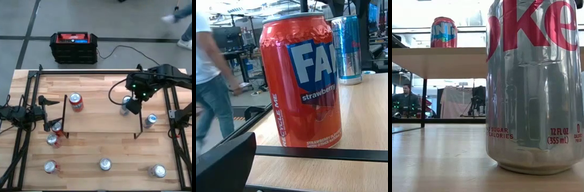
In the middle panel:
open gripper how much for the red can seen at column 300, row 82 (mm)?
60 mm
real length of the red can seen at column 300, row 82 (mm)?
114 mm
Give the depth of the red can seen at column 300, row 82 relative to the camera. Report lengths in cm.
15.5 cm
